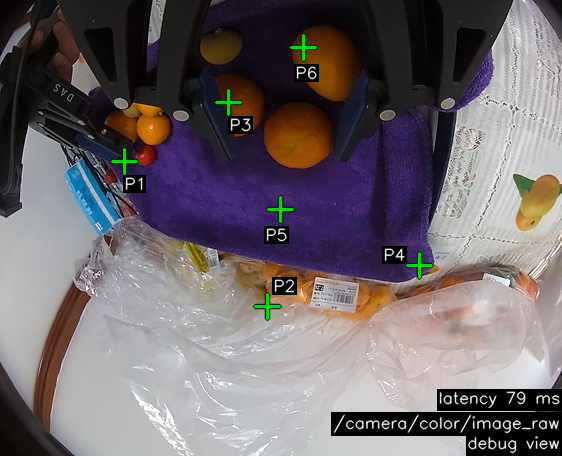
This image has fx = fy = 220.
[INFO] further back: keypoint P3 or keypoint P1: Keypoint P1.
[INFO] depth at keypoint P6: 8.0 cm.
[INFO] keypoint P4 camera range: 13.7 cm.
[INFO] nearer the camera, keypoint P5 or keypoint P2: Keypoint P5.
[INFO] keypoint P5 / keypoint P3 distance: 11.5 cm.
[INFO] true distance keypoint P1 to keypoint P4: 33.3 cm.
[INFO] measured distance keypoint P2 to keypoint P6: 26.1 cm.
